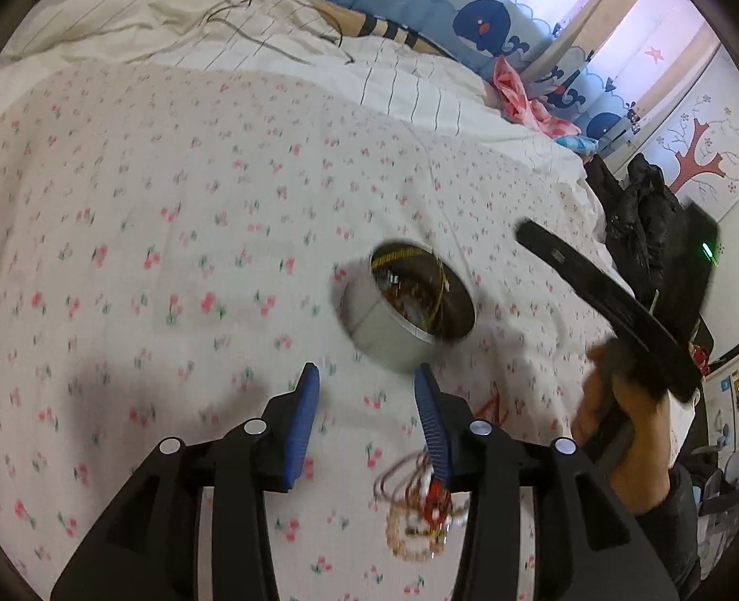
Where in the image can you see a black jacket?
(648, 216)

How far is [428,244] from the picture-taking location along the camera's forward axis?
1.021 ft

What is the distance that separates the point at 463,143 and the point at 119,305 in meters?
0.59

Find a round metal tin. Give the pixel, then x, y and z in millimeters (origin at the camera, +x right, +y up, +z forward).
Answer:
(405,321), at (23, -13, 187)

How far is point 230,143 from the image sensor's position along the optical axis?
25.2 cm

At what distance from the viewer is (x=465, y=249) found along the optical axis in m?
0.33

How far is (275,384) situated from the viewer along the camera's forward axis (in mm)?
171

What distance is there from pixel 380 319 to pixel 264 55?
0.54 meters

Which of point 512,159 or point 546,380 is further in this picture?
point 512,159

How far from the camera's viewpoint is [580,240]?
0.59 m

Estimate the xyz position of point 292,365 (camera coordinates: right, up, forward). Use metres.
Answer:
(-0.050, -0.042, 0.182)

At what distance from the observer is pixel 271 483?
2.54 inches

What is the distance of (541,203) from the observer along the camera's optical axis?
1.705 feet

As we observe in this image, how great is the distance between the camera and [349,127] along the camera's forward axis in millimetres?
363

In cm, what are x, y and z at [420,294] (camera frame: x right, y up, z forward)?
(4.4, 0.5, 25.4)

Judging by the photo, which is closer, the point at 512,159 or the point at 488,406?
the point at 488,406

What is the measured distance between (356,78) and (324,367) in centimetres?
52.7

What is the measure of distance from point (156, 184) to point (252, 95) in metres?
0.23

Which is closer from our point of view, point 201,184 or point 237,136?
point 201,184
